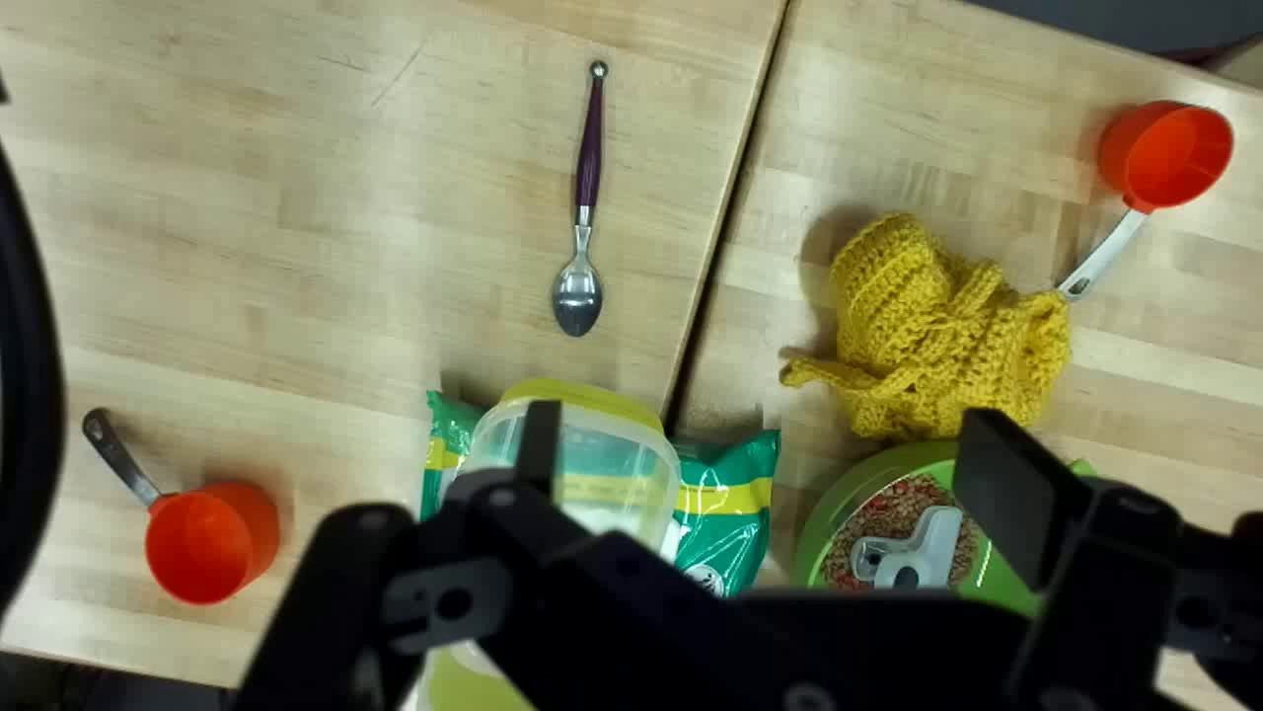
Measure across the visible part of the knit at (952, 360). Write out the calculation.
Real span: about 14.3 cm
Edge pixels: (836, 298), (1042, 408)
Apparent span = sqrt((1042 - 836)^2 + (408 - 298)^2) = 234 px
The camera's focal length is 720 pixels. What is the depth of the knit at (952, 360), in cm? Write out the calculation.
Distance = focal length * real span / apparent span = 720 * 14.3 / 234 = 44.0 cm
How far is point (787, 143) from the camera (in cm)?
46.5
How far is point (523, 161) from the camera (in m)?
0.454
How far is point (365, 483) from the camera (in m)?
0.498
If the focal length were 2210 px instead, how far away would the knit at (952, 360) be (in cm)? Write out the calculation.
Distance = focal length * real span / apparent span = 2210 * 14.3 / 234 = 135.1 cm
